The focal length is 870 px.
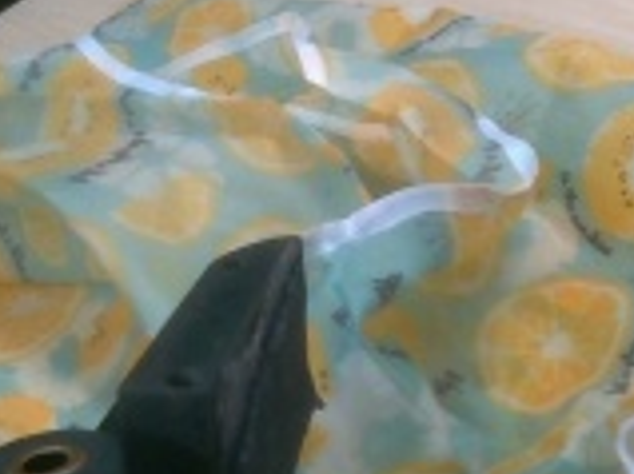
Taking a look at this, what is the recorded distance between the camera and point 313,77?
0.967 ft

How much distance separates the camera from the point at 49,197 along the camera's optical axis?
0.243m

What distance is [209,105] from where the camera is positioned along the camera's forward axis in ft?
0.973

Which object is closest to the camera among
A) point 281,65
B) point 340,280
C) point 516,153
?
point 340,280

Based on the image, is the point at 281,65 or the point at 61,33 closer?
the point at 281,65

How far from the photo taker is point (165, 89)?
0.323m

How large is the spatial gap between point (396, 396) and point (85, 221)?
105 mm

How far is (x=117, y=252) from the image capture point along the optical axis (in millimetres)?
231

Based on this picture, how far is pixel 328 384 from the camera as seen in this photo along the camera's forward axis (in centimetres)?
17.1

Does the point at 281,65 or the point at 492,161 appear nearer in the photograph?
the point at 492,161

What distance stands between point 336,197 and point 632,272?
0.095 metres

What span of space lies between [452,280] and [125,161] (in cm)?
10.1

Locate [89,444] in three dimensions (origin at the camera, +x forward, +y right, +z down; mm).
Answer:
(71, -17, 16)

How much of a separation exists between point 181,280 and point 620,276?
133 mm

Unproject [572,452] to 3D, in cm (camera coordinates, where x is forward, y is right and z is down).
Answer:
(21.1, 6.4, 5.4)

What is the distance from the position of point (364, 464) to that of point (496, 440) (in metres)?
0.079

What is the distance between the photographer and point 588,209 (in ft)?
0.916

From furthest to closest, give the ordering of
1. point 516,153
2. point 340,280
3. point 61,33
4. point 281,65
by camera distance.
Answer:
point 61,33, point 281,65, point 516,153, point 340,280

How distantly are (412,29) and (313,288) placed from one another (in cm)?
21.5

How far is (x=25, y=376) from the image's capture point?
322 millimetres

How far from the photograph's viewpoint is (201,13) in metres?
0.438

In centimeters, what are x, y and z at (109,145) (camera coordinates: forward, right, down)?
(27.0, -6.1, -2.7)
